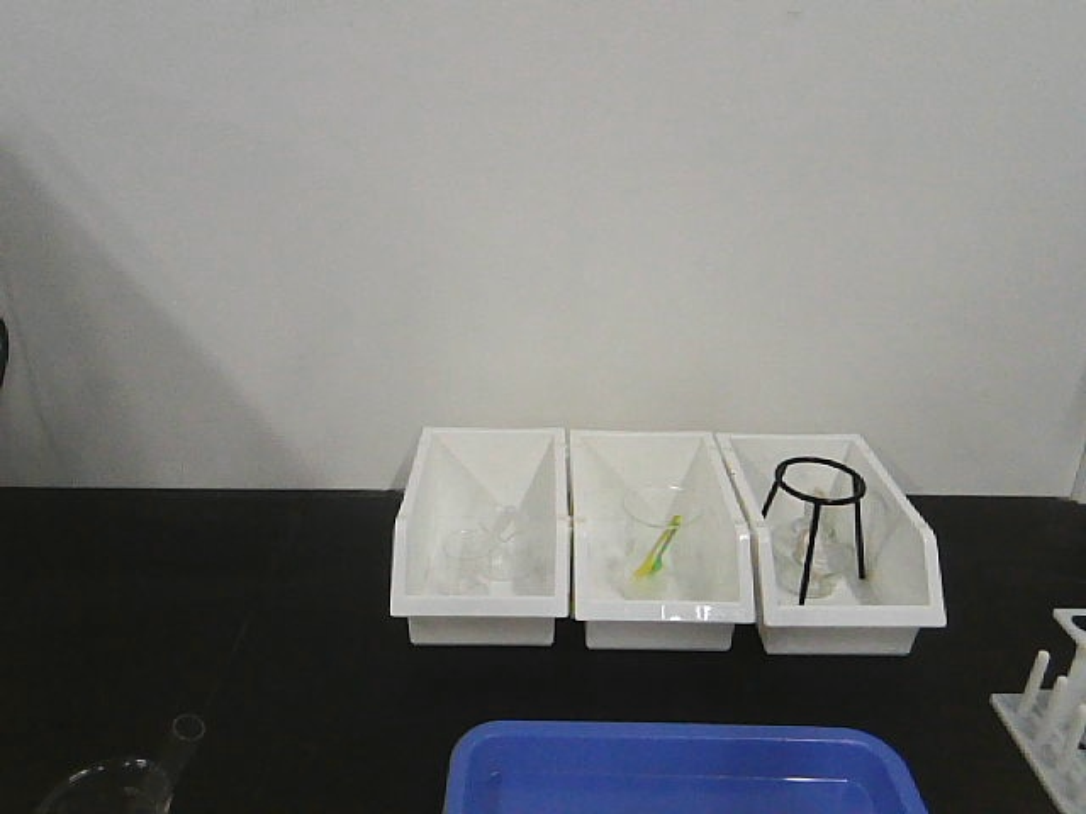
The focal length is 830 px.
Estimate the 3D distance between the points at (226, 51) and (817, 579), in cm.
77.1
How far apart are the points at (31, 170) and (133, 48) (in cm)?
16.9
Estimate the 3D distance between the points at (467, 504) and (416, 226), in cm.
30.8
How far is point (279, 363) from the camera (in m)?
0.937
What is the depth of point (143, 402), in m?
0.967
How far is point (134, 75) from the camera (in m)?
0.816
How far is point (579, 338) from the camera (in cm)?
92.2
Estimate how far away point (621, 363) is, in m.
0.933
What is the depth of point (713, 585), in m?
0.827
